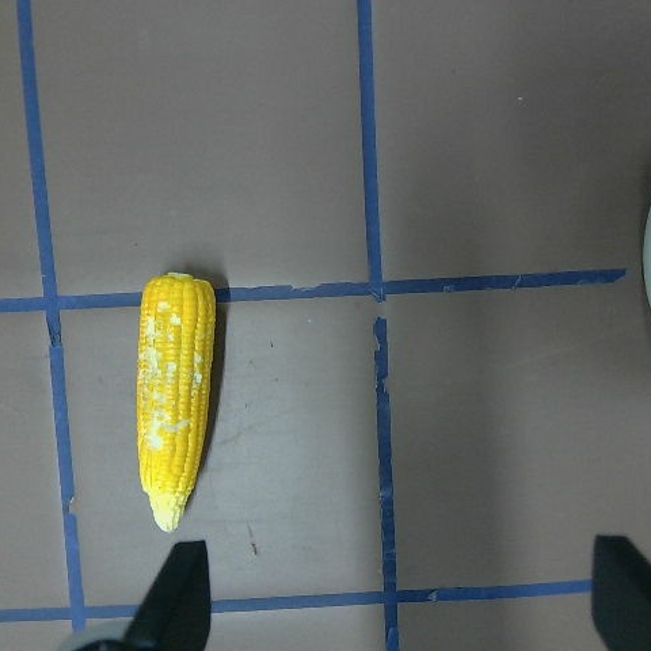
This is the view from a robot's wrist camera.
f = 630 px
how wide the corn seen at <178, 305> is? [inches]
1.8
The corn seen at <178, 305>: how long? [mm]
181
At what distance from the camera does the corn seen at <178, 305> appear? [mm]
414
